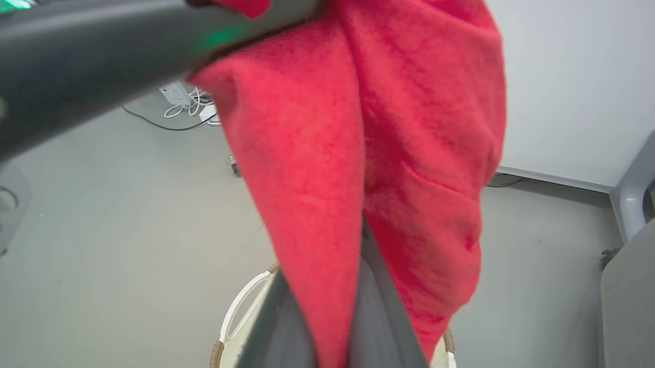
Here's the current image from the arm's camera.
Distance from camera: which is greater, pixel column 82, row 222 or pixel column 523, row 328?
pixel column 82, row 222
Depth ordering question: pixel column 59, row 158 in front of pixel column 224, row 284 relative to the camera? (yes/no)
no
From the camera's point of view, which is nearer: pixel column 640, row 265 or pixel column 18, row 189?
pixel column 640, row 265
